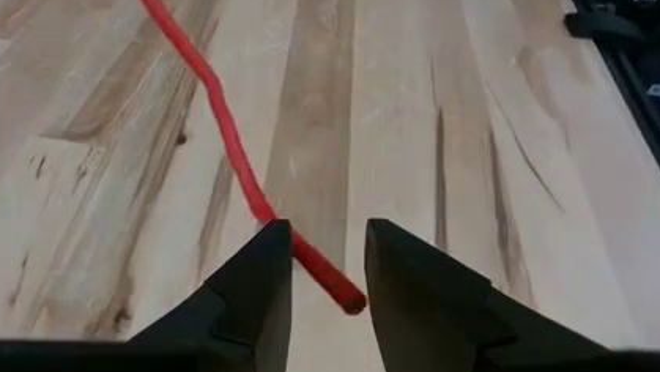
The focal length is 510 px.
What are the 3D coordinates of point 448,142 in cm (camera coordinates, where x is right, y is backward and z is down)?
(6.8, -30.8, -2.6)

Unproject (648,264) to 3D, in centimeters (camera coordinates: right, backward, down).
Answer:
(15.6, -27.4, 3.8)

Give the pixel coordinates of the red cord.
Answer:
(320, 267)

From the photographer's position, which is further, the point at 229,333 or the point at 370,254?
the point at 370,254

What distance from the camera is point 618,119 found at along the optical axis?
34.9 cm

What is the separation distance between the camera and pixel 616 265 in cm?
27.0

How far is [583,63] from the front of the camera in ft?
1.269

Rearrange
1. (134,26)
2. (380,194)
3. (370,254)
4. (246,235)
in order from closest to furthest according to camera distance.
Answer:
(370,254) < (246,235) < (380,194) < (134,26)

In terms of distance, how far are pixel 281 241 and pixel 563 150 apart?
274mm

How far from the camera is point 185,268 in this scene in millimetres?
225

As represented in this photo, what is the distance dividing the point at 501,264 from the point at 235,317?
0.217 m

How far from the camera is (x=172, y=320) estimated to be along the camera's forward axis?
63 mm

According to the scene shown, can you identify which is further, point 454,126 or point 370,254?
point 454,126

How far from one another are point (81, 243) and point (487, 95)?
0.859ft

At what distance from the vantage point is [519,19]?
16.36 inches

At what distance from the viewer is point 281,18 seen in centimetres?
36.6

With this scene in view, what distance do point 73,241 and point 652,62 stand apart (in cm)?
56.4

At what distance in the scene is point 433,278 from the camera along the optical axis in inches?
3.06
